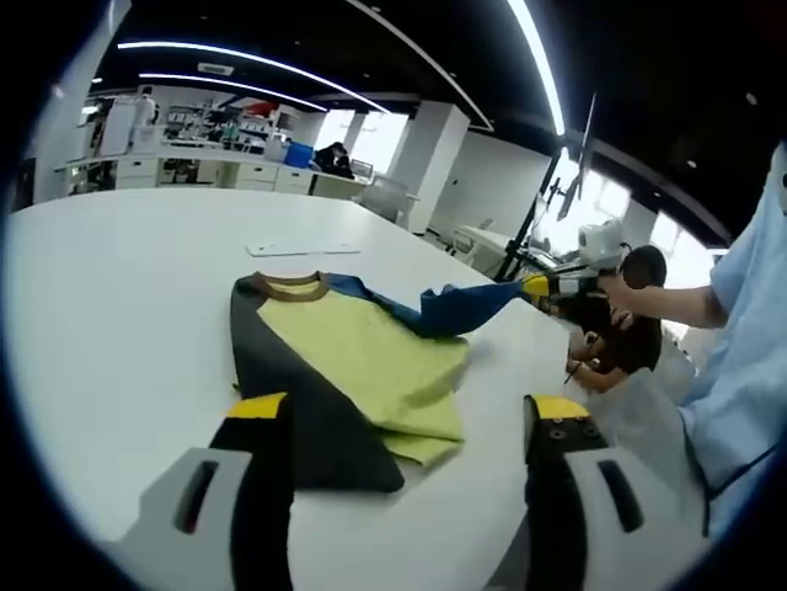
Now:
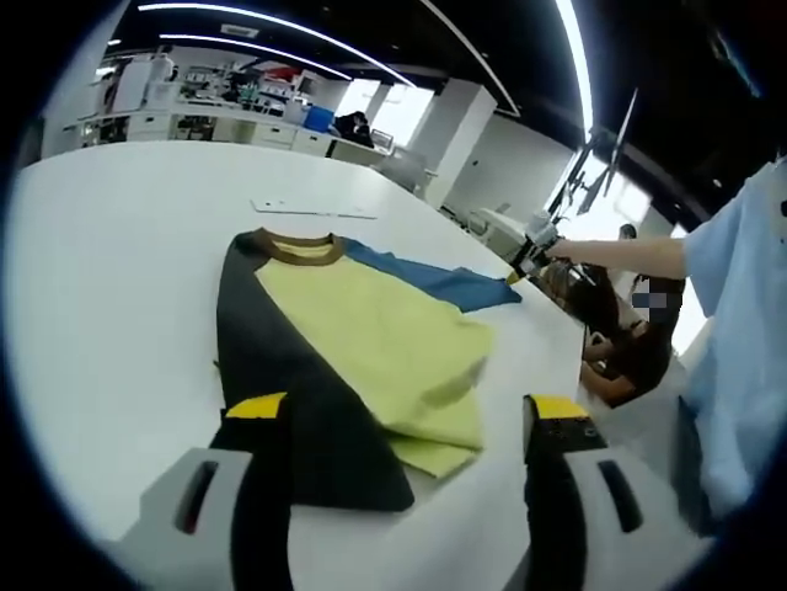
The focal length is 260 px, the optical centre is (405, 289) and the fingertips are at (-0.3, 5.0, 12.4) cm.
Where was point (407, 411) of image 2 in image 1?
[394, 412]
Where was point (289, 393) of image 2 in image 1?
[289, 395]
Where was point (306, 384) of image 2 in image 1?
[304, 394]
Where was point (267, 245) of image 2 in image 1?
[264, 287]
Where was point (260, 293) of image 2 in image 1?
[262, 327]
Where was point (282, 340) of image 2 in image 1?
[284, 362]
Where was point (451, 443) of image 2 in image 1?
[434, 436]
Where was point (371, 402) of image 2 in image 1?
[362, 405]
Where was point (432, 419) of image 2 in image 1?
[415, 417]
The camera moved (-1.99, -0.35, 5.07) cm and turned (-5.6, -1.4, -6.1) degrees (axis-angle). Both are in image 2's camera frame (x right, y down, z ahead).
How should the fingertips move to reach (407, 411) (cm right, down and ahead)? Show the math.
In image 1: (394, 412)
Lens distortion: small
Corrected for the turn = (394, 412) rotated by (5.6, 1.4, 6.1) degrees = (390, 381)
Parallax in y = 381 - 411 = -30 px
Pixels from centre = 381 - 289 = 92 px
Depth = (focal length * move down - pixels from centre * move ahead) / parallax = (260 * (-0.35) - 92 * 5.07) / (-30) = (-91 - 466.44) / (-30) = -557.44 / (-30) = 18.6 cm
Right of the camera ≈ 0.2 cm
Down from the camera ≈ 9.5 cm
Offset = (right, down, depth) - fingertips = (0.2, 9.5, 18.6) - (-0.3, 5.0, 12.4) = (0.5, 4.5, 6.2) cm
Between the fingers? no
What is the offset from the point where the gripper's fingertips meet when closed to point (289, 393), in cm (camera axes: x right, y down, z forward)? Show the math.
In image 1: (289, 395)
Lens distortion: too large to triangulate
Depth by eye ≈ 15.0 cm
Right of the camera ≈ -7.7 cm
Down from the camera ≈ 6.9 cm
Offset = (right, down, depth) - fingertips = (-7.7, 6.9, 15.0) - (-0.3, 5.0, 12.4) = (-7.4, 1.9, 2.6) cm
Between the fingers? no
